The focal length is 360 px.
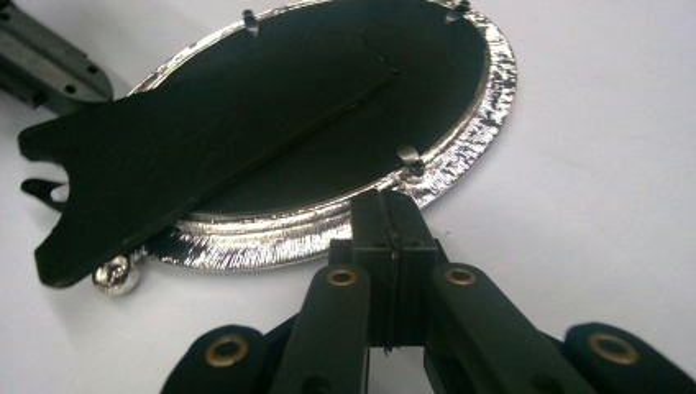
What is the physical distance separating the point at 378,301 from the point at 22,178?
144mm

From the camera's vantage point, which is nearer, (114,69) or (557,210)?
(557,210)

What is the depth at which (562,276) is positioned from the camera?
106 millimetres

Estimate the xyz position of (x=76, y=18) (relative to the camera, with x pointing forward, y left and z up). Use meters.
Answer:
(0.186, 0.143, 0.094)

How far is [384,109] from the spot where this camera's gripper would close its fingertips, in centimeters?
3.7

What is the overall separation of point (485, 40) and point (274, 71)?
0.279ft

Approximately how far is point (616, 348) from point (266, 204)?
0.08 metres

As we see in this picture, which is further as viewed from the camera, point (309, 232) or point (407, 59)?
point (407, 59)

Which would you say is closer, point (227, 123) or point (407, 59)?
point (227, 123)

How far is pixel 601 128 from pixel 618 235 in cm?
4.6

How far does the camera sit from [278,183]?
99mm

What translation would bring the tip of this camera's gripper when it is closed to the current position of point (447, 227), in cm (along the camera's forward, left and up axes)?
(0.4, -2.4, -0.3)

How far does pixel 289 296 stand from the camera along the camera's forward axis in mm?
106

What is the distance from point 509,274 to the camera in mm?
107

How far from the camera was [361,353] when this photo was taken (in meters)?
0.05

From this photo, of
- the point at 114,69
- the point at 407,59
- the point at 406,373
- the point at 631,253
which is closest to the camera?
the point at 406,373

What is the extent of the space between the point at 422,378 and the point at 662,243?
0.09 meters

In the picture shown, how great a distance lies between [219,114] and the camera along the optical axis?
115 mm

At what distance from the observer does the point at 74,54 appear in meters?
0.13

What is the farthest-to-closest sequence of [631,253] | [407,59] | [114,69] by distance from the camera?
[114,69] > [407,59] > [631,253]

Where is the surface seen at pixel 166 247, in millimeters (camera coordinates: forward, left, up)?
(109, 56, -16)

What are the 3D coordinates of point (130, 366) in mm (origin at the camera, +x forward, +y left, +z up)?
(97, 59, -47)

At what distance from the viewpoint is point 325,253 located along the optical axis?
9.0 centimetres

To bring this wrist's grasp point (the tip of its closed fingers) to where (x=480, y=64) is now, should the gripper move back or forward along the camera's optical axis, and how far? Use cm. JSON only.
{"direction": "forward", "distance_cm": 2.0}

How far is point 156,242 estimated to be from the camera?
110 mm

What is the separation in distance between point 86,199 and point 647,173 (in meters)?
0.18

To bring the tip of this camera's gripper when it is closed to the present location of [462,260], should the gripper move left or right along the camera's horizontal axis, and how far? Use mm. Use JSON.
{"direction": "right", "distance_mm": 27}
